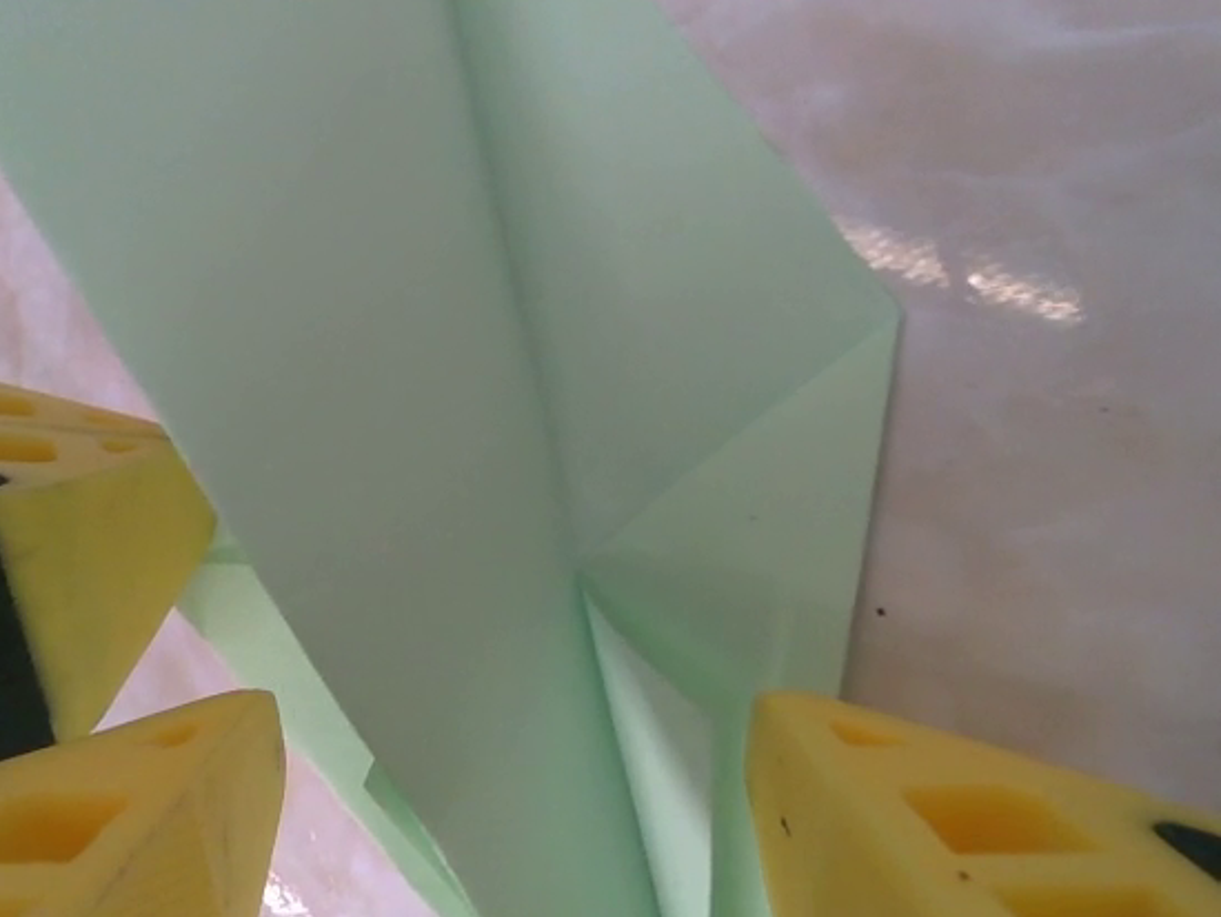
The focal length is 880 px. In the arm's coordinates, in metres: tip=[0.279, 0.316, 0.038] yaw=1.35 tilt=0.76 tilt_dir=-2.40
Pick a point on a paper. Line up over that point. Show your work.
Paper: at (498, 336)
Where the gripper would land: (650, 657)
Error right in the picture ≈ -0.023 m
Error up in the picture ≈ 0.043 m
Picture right, in the arm's axes = (cos(yaw), sin(yaw)) = (cos(1.35), sin(1.35)) = (0.219, 0.976)
Picture up, in the arm's axes = (-sin(yaw), cos(yaw)) = (-0.976, 0.219)
Move = error right · picture right + error up · picture up = -0.023 · (0.219, 0.976) + 0.043 · (-0.976, 0.219) = (-0.047, -0.013) m
New position = tip + move = (0.279, 0.316) + (-0.047, -0.013) = (0.232, 0.303) m
Length of the move = √((-0.047)² + (-0.013)²) = 0.049 m
Already lined up (within 0.02 m)? 0.049 ≥ 0.02, so no
